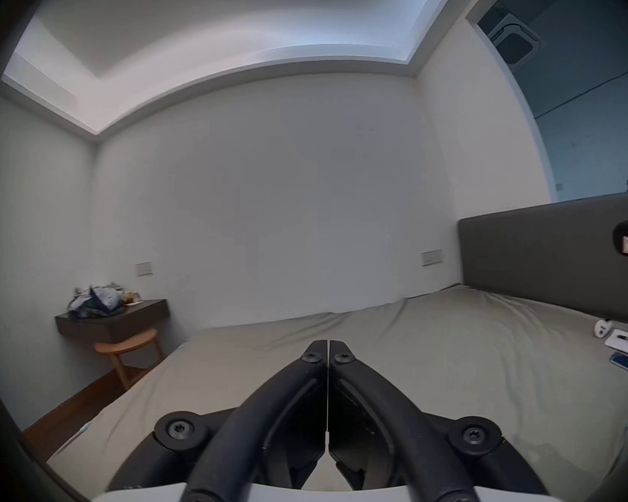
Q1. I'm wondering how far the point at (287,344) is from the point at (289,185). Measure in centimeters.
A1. approx 97.1 centimeters

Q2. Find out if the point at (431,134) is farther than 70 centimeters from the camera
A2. Yes

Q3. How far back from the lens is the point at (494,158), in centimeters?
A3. The point at (494,158) sits about 90.4 centimeters away.

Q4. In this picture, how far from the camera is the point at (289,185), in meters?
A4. About 1.374 meters from the camera.

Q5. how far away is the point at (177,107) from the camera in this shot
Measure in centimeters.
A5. Close to 132.5 centimeters.

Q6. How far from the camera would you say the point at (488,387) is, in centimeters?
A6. Close to 39.4 centimeters.

